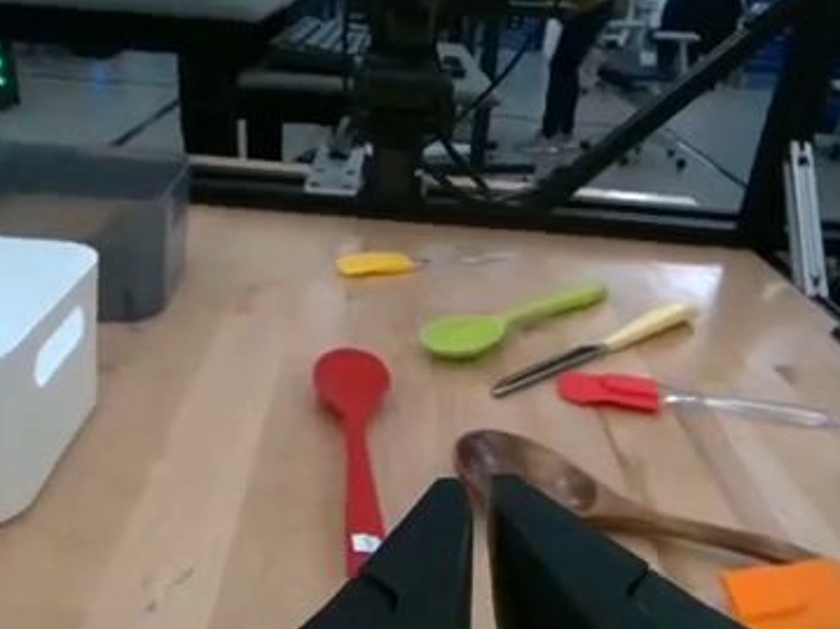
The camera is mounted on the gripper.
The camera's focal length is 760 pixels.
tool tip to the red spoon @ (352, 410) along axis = 27.4 centimetres
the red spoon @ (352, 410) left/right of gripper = left
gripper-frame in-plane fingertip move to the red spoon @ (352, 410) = 3.7 centimetres left and 10.2 centimetres down
